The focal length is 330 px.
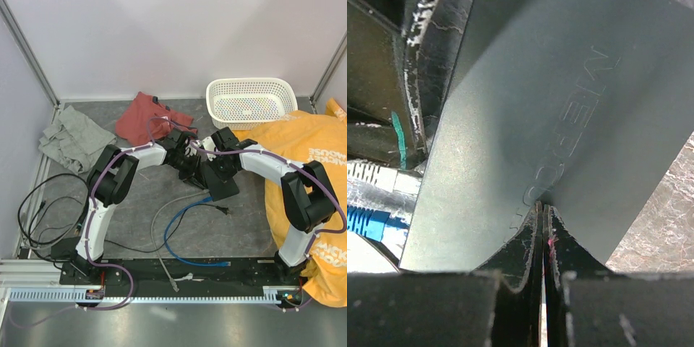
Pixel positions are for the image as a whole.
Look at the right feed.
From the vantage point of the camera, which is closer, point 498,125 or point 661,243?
point 498,125

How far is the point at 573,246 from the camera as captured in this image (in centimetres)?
9.7

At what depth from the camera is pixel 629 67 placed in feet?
0.403

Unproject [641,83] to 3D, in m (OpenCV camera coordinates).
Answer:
(0.048, -0.036, 0.126)

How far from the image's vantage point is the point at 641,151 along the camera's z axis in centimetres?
13.9

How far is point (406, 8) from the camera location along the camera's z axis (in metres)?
0.075

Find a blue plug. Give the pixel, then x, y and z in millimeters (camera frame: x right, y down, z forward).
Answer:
(363,218), at (-78, 22, 167)

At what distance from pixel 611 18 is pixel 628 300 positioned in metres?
0.111

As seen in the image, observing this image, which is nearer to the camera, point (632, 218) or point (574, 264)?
point (574, 264)

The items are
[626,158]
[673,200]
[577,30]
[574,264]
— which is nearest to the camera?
[574,264]

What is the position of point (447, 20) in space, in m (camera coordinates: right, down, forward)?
(-0.030, -0.064, 0.136)

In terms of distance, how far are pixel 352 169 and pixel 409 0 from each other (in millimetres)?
102

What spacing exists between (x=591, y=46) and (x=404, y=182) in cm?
10.2

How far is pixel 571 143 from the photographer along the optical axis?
5.35 inches

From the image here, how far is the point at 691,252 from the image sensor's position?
0.196m

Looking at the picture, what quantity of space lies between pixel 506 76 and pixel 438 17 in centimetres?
4.2

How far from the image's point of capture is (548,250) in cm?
9.6

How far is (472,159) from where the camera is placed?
0.140 m
